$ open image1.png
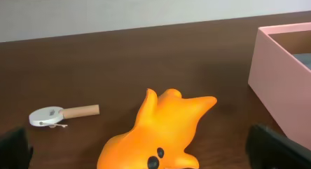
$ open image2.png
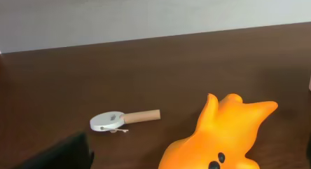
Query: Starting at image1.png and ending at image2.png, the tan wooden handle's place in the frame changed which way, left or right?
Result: right
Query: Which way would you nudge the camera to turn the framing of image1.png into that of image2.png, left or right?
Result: left
